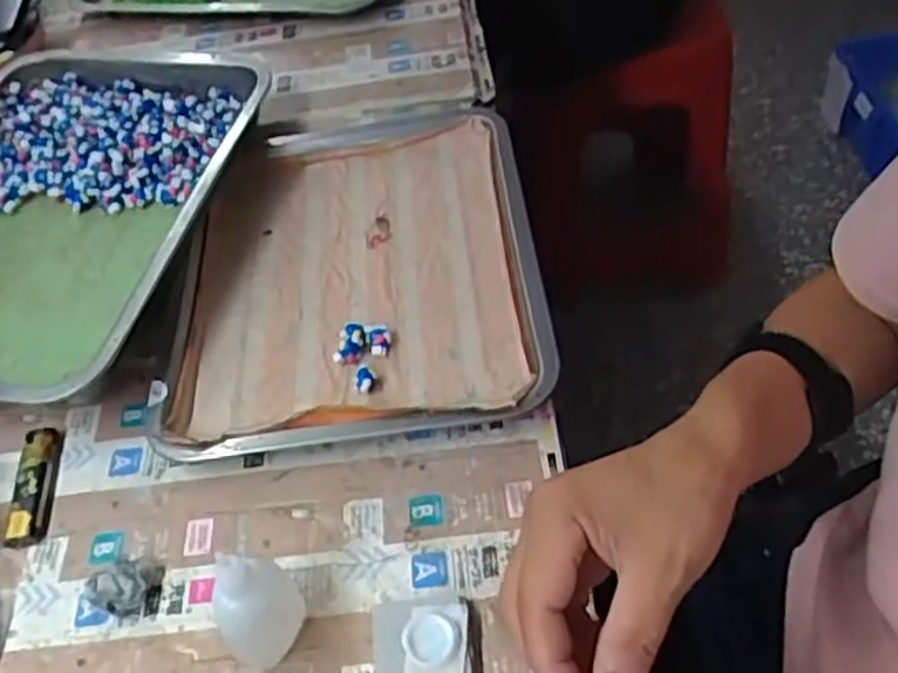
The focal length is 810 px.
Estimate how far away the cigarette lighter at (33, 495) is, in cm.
51.0
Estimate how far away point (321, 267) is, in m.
0.57
